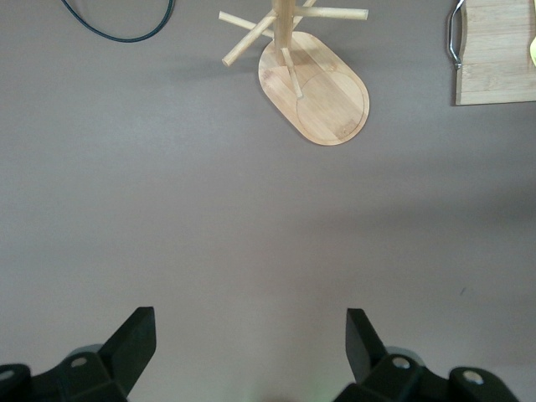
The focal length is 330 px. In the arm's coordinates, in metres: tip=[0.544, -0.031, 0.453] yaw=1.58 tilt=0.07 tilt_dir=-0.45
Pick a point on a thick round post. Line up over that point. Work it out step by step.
Thick round post: pixel (283, 35)
Spot straight below the gripper: (272, 201)
Gap right in the picture ~ 0.023 m
Gap up in the picture ~ 0.235 m
Picture right, in the arm's axes = (cos(yaw), sin(yaw)) = (cos(1.58), sin(1.58)) = (-0.009, 1.000)
Picture up, in the arm's axes = (-sin(yaw), cos(yaw)) = (-1.000, -0.009)
Move = gap right * picture right + gap up * picture up = 0.023 * (-0.009, 1.000) + 0.235 * (-1.000, -0.009) = (-0.235, 0.021) m
Goal = tip + move = (0.544, -0.031) + (-0.235, 0.021) = (0.309, -0.010) m
Distance to move = sqrt((-0.235)**2 + 0.021**2) = 0.236 m
Already lined up (within 0.02 m)? 0.236 >= 0.02, so no
